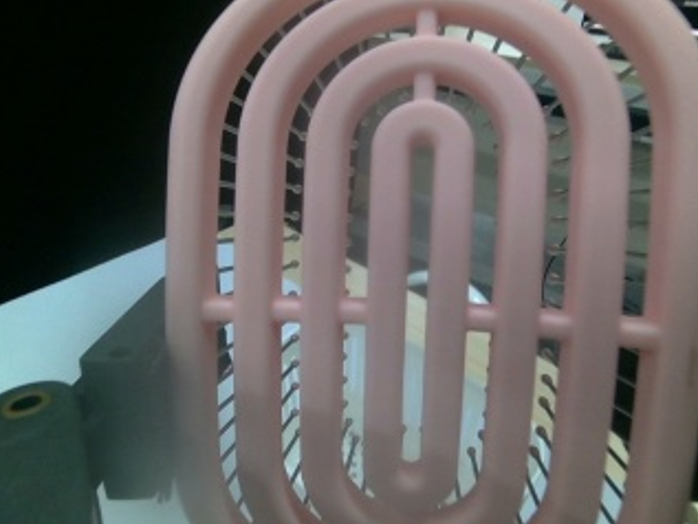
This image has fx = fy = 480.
**Question:** From the viewpoint of this shot, is the surface at (430, 492) under 100 millimeters away?
**Answer:** yes

**Question:** Camera-to-surface at (600, 426) range? A rough figure will do. Reply in plain English.
**Answer:** From the viewpoint of this photo, the surface at (600, 426) is 65 millimeters away.

**Question:** Let me know the depth of the surface at (197, 223). A rough figure will do. Reply in plain English.
**Answer:** The surface at (197, 223) sits 72 millimeters from the camera.

